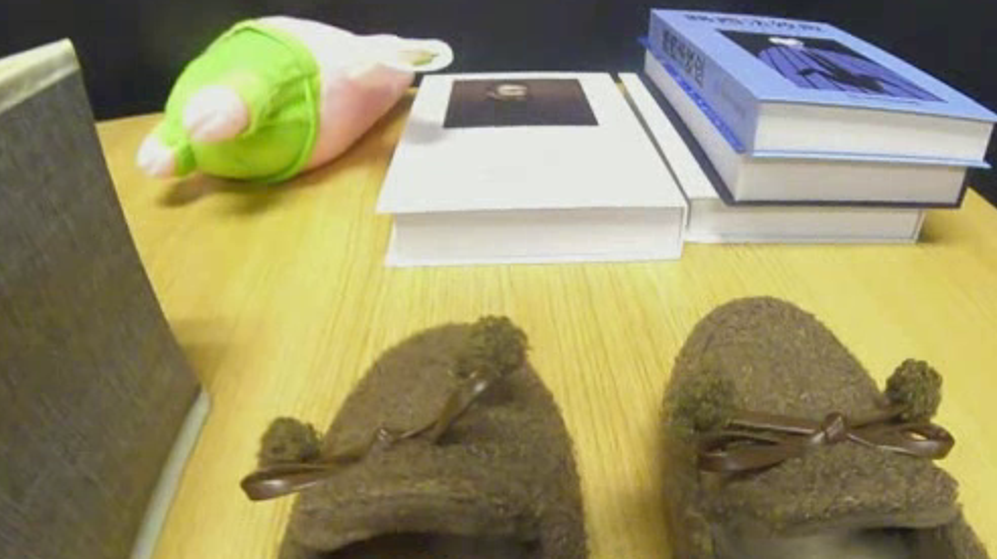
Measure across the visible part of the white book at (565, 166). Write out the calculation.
Physical size ≈ 16.2 cm
Edges: (389, 171), (664, 164)
Size in the image = √((664 - 389)² + (171 - 164)²) = 275 px
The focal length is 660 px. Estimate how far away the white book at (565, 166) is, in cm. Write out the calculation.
Distance from the camera = focal length × physical size / size in the image = 660 × 16.2 / 275 = 38.9 cm
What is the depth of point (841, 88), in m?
0.321
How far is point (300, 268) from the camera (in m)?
0.350
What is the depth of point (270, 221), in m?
0.393
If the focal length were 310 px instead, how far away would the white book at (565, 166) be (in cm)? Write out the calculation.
Distance from the camera = focal length × physical size / size in the image = 310 × 16.2 / 275 = 18.3 cm
